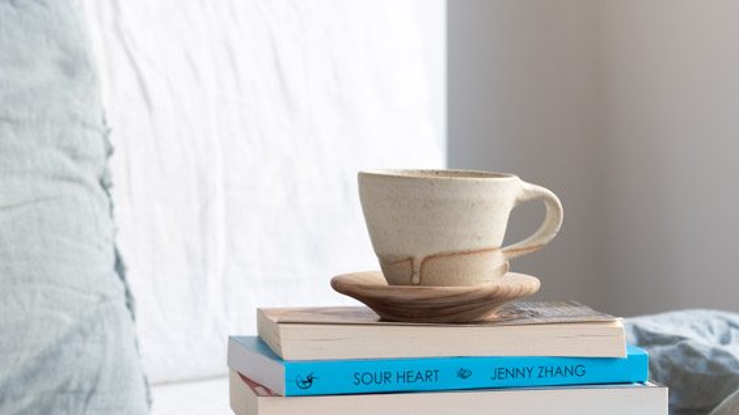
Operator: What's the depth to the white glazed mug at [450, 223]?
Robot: roughly 1057 mm
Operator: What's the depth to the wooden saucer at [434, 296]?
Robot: roughly 1054 mm
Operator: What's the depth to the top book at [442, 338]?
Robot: roughly 1050 mm
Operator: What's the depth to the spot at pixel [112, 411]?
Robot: roughly 1380 mm
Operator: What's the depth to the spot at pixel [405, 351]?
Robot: roughly 1050 mm
